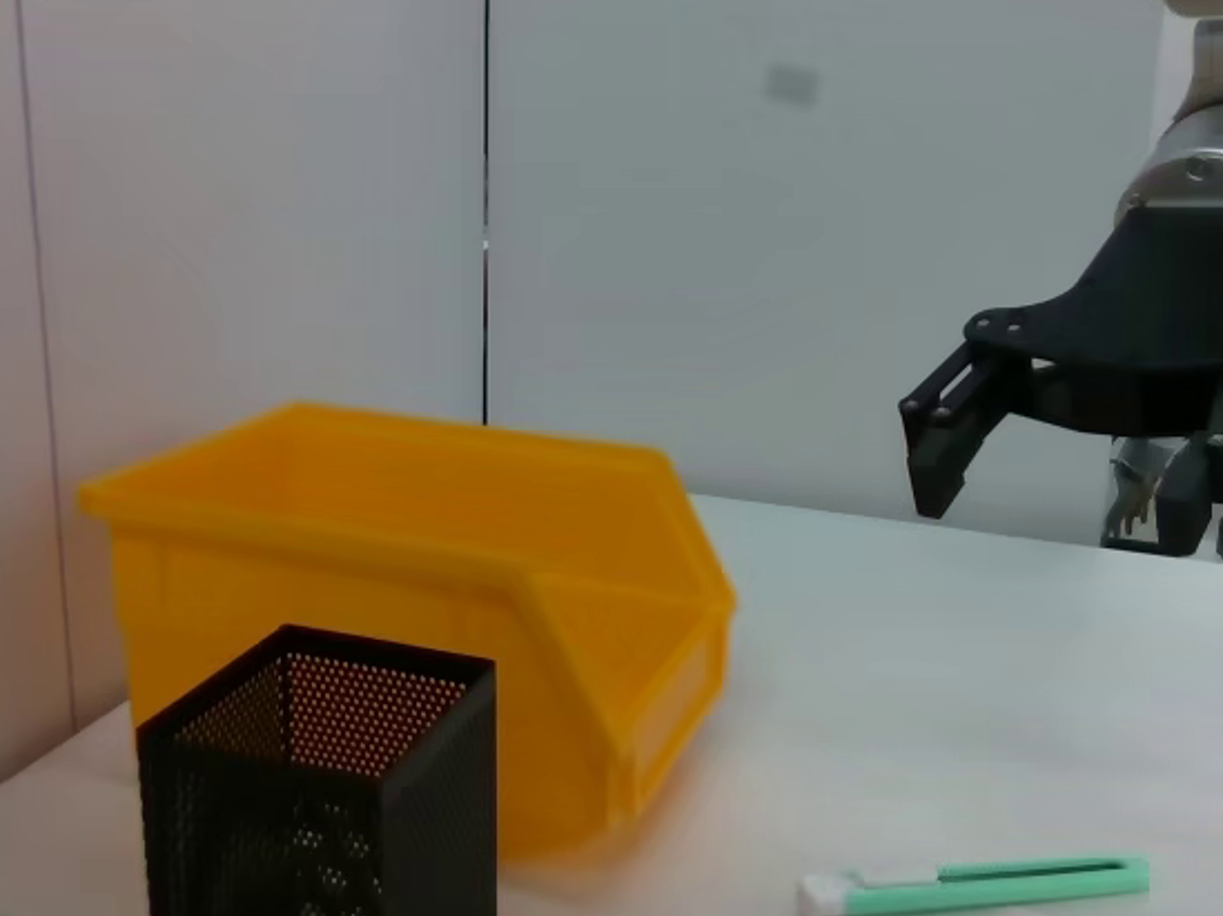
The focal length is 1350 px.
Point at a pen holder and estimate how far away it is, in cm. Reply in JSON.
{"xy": [310, 774], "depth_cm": 33.4}
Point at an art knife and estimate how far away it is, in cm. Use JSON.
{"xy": [983, 885], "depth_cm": 46.2}
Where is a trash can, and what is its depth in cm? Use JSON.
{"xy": [424, 598], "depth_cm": 46.2}
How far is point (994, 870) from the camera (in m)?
0.472
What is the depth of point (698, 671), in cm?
53.3
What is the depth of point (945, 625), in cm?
69.5
